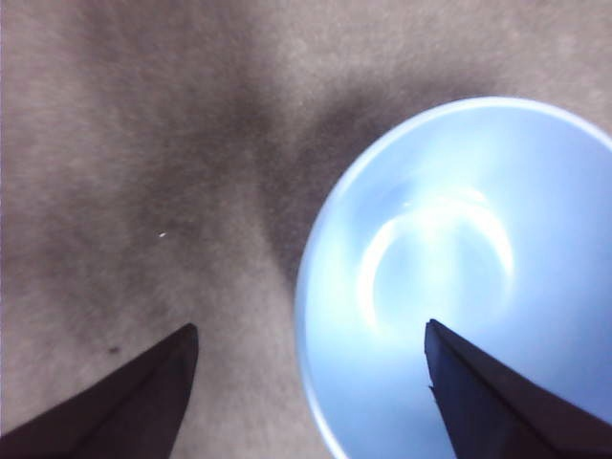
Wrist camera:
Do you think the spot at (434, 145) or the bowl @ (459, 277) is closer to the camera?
The spot at (434, 145).

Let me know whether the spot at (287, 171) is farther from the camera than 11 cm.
Yes.

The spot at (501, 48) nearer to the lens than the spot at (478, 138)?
No.

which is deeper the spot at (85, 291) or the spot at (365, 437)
The spot at (85, 291).

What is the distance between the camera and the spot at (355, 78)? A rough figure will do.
19 cm.

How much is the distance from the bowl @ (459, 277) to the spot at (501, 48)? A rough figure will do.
11 cm.

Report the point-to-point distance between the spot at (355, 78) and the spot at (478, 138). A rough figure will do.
6 cm.

